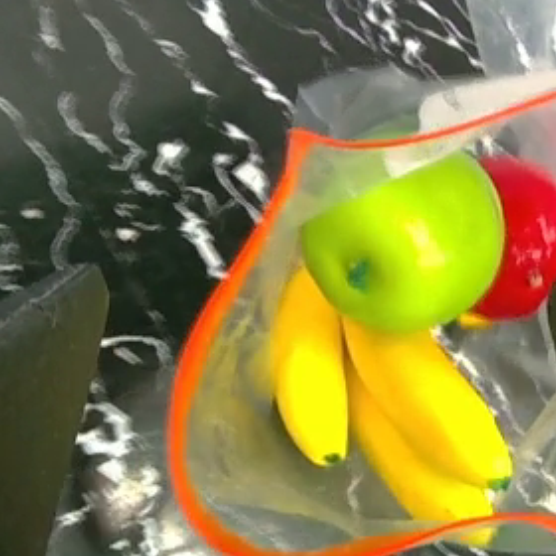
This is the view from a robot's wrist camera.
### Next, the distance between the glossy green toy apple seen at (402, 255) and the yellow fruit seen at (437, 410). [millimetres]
64 millimetres

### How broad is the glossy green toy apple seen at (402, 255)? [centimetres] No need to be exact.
7 centimetres

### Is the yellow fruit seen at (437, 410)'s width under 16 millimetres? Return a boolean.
false

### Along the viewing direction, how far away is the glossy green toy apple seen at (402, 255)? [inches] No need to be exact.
10 inches

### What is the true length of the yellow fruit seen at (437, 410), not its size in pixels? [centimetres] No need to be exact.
7 centimetres

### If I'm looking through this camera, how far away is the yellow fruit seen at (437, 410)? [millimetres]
281 millimetres

